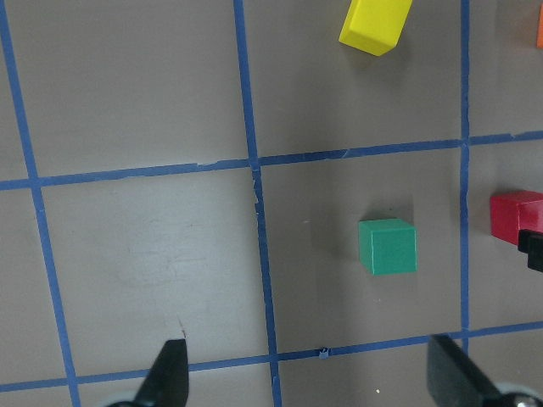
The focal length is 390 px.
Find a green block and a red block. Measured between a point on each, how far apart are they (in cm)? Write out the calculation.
Green block: at (387, 241), depth ≈ 41.0 cm
Red block: at (515, 211), depth ≈ 42.1 cm
Difference in the image plane ≈ 14.4 cm
Depth difference = 42.1 - 41.0 = 1.1 cm
Distance = sqrt(difference in the image plane^2 + depth difference^2) = sqrt(14.4^2 + 1.1^2) = 14.4 cm
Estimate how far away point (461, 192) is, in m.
0.459
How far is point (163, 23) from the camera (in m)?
0.405
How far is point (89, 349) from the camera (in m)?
0.460
